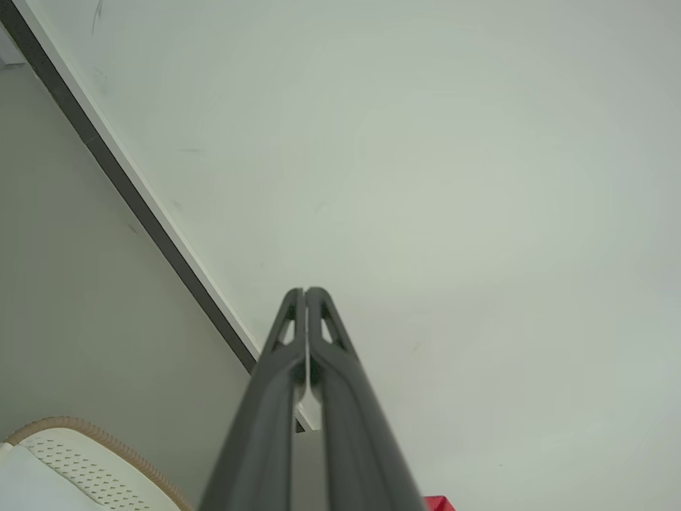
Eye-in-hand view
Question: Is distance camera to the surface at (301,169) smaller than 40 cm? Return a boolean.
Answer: False

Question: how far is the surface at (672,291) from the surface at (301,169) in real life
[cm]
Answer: 80.6

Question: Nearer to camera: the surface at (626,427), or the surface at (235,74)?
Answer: surface at (235,74)

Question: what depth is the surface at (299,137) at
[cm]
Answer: 63.1

